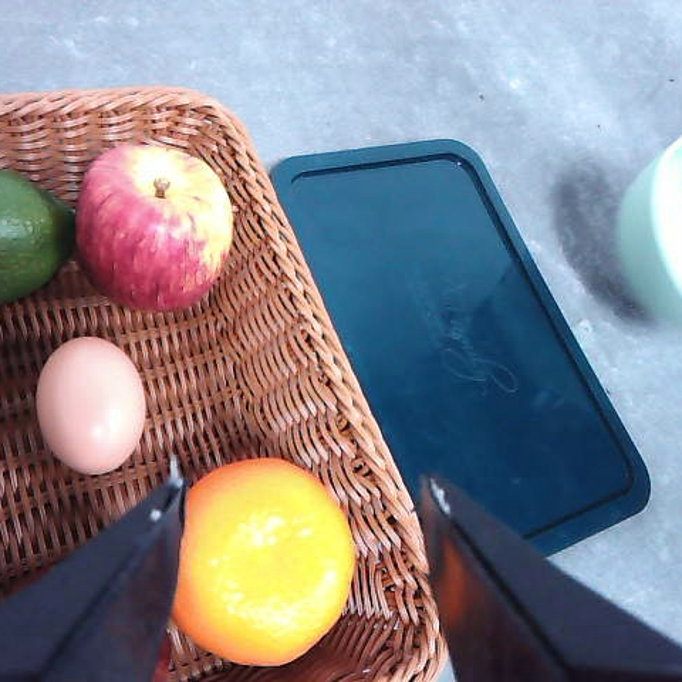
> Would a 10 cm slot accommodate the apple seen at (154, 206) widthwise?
yes
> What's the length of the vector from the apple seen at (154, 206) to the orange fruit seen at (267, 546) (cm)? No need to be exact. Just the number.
15
